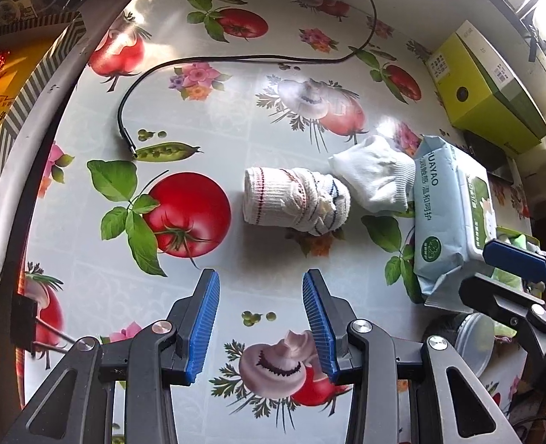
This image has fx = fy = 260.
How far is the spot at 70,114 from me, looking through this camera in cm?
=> 16.0 centimeters.
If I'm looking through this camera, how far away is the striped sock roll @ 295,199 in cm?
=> 17.3 centimeters.
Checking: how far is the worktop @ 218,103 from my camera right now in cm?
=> 22.1 centimeters.
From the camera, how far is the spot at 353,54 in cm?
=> 29.6 centimeters.
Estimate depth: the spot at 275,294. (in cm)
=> 19.7 centimeters.
